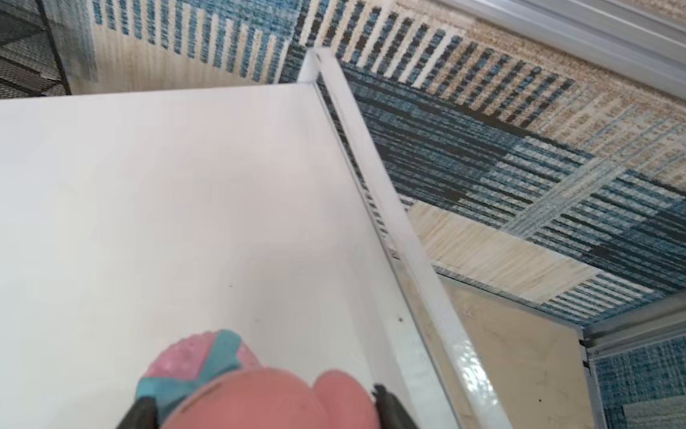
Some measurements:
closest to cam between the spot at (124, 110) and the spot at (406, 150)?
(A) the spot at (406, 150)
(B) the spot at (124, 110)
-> (B) the spot at (124, 110)
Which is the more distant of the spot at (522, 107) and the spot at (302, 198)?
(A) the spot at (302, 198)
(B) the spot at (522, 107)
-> (B) the spot at (522, 107)
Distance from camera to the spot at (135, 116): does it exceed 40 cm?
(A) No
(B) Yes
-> (A) No
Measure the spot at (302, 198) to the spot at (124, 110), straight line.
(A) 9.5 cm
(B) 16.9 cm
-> (A) 9.5 cm
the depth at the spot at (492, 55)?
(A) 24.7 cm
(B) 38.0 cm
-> (B) 38.0 cm
